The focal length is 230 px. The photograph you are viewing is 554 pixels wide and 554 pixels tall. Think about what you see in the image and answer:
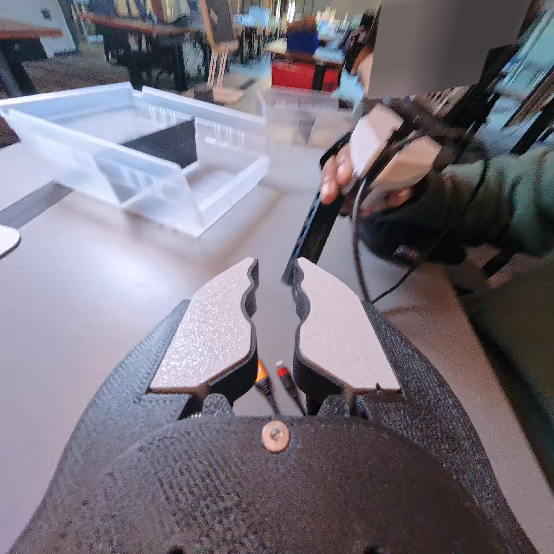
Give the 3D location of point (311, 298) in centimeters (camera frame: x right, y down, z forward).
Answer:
(1.4, 0.9, 9.6)

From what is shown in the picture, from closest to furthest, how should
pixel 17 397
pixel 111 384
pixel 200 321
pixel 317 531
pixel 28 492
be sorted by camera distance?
pixel 317 531 < pixel 111 384 < pixel 200 321 < pixel 28 492 < pixel 17 397

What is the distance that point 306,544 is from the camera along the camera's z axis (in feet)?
0.12

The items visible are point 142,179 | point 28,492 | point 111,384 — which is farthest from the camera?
point 142,179

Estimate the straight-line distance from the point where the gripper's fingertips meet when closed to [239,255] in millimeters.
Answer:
170

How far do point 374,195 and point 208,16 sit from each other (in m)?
0.99

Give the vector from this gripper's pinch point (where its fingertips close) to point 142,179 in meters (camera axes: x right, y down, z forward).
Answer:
(-0.157, -0.105, 0.129)

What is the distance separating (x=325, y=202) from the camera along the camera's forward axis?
18.3cm

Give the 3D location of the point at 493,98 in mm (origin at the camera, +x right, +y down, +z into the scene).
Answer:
(1313, -1082, 1411)

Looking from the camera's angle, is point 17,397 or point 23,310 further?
point 23,310

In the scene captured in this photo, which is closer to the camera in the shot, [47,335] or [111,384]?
[111,384]

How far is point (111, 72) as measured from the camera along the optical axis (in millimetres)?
3797

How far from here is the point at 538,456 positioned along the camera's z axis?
0.638 feet

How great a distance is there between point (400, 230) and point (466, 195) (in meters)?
0.09

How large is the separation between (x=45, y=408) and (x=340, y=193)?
27.6 cm

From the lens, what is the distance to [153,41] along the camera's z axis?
244.2 cm

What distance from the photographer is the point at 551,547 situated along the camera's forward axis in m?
0.15

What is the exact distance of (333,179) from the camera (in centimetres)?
18.7

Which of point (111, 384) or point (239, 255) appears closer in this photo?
point (111, 384)

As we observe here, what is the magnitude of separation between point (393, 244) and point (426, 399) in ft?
1.00

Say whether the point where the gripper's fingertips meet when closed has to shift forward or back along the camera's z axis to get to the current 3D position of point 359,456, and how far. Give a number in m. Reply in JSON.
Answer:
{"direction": "back", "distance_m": 0.097}

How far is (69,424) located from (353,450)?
0.711ft

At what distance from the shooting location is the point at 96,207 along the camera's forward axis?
0.34 metres

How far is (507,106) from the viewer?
1451mm

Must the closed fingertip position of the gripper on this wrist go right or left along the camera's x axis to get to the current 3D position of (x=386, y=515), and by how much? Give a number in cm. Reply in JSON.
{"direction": "right", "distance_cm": 1.9}

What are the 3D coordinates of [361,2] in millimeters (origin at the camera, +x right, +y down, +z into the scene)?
(1525, -4921, 4170)

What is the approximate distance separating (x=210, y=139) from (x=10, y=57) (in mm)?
1876
